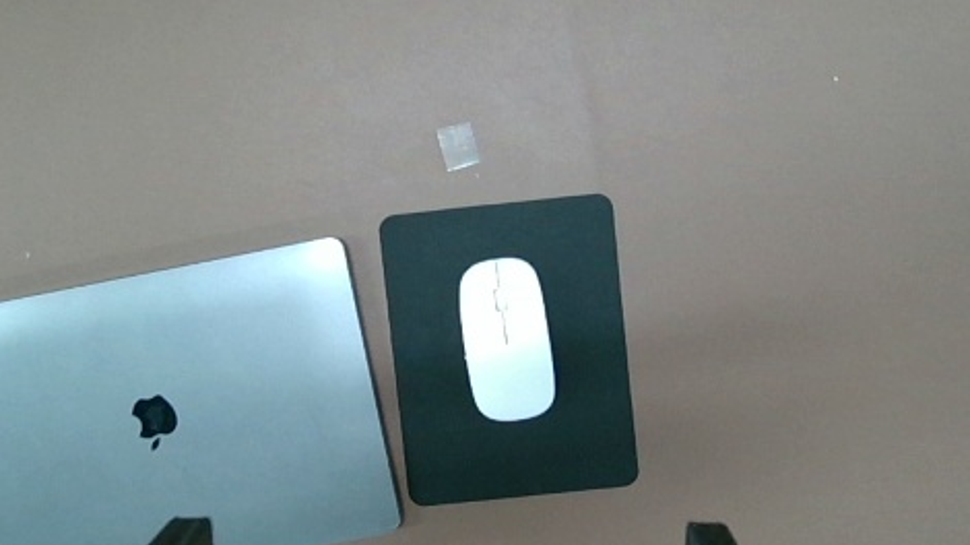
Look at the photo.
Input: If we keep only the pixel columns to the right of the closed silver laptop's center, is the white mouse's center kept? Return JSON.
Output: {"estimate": "yes"}
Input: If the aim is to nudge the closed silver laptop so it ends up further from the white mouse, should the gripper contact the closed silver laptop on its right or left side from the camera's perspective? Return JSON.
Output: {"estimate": "right"}
